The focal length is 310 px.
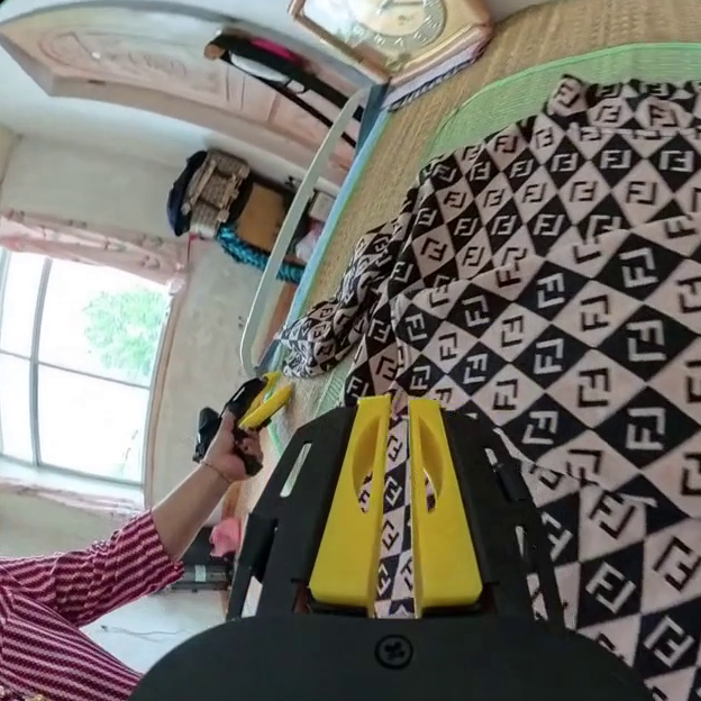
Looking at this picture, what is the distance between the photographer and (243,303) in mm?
2892

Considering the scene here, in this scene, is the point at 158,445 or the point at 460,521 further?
the point at 158,445

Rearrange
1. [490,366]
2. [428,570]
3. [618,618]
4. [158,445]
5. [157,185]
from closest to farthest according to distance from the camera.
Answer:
[428,570] < [618,618] < [490,366] < [157,185] < [158,445]

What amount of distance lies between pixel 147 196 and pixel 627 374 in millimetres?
3159

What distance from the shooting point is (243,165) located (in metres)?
1.851

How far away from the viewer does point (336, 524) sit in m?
0.068

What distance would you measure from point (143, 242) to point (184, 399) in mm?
1533

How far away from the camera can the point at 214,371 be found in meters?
2.962

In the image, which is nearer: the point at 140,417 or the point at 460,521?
the point at 460,521

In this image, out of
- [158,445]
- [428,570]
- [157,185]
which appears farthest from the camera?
[158,445]

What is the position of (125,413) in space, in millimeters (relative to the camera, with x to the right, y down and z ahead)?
(-2497, 573, 2952)

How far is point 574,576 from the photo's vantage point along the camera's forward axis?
12.3cm

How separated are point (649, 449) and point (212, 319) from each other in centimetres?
309.4

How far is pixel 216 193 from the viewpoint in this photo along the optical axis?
5.996 ft

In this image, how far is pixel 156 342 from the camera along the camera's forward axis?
9.389 feet

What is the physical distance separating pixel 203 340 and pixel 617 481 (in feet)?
10.284

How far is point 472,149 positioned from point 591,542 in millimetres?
425

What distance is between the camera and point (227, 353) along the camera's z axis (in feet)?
9.704

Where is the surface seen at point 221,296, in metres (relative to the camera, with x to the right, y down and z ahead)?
(-1.180, -0.523, 2.798)

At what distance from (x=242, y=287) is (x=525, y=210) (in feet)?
9.446

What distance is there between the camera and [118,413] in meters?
2.922

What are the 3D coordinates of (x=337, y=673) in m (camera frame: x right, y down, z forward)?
(-0.004, 0.050, 0.033)

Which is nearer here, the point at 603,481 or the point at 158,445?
the point at 603,481
